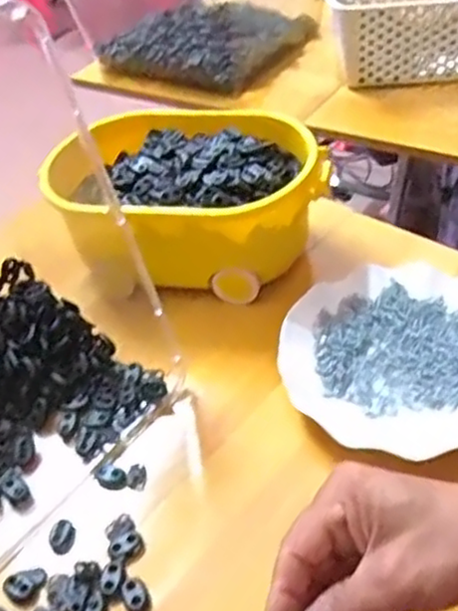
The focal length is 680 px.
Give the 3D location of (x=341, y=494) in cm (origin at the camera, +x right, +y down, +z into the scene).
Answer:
(5.5, 9.2, 33.8)

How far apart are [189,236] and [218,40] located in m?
0.467

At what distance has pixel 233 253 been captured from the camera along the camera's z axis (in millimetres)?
562

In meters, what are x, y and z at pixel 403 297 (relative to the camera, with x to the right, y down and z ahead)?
(0.146, -0.007, 0.563)

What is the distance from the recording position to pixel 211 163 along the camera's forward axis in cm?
58.6

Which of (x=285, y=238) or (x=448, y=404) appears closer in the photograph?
(x=448, y=404)

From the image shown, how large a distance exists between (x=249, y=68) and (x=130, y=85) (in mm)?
171

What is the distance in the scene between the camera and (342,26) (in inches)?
32.01

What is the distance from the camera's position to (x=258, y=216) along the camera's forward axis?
0.546 metres

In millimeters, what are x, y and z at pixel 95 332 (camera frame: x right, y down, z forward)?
(-106, 21, 560)

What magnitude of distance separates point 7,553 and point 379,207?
43.55 inches

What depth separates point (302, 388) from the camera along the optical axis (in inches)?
19.72

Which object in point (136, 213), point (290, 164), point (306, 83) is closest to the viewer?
point (136, 213)

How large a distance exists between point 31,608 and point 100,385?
0.534 ft

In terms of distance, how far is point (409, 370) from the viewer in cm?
51.4

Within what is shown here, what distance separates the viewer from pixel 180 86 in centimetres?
95.3

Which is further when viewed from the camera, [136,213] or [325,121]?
[325,121]

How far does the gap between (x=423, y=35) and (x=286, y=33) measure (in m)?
0.234

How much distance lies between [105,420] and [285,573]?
0.222m

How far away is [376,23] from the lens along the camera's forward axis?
80.9cm

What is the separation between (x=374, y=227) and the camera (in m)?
0.664

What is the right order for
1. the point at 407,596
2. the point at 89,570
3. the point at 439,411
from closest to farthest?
the point at 407,596 → the point at 89,570 → the point at 439,411

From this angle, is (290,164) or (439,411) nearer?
(439,411)
